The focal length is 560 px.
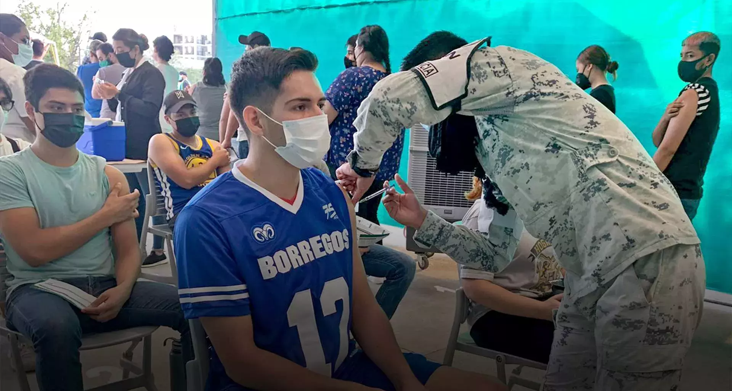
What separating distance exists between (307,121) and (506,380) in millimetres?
1268

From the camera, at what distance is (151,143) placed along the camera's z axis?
112 inches

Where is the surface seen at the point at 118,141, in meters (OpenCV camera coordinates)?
(-1.50, -0.33, 3.41)

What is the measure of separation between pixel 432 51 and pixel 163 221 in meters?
2.35

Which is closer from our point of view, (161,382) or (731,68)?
(161,382)

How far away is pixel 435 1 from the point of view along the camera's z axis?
4309 mm

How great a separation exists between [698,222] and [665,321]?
270cm

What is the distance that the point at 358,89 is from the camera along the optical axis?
2.70m

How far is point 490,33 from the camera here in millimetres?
4082

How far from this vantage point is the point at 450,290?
346 centimetres

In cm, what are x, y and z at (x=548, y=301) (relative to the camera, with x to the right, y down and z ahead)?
(55, 32, 169)

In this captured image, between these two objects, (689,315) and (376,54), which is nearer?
(689,315)

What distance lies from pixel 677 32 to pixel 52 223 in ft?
11.1

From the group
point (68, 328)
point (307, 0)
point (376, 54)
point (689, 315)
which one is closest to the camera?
point (689, 315)

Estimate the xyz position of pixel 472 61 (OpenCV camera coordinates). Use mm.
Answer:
(216, -271, 1137)

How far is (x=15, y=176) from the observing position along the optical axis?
1.69 meters

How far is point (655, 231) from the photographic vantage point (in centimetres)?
108

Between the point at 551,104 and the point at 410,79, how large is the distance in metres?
0.29

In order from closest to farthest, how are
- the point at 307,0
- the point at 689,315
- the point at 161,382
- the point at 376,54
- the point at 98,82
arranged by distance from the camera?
1. the point at 689,315
2. the point at 161,382
3. the point at 376,54
4. the point at 98,82
5. the point at 307,0

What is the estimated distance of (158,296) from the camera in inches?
71.7

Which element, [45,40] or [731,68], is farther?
[45,40]

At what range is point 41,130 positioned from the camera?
1811 mm

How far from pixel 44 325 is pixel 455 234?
1153mm
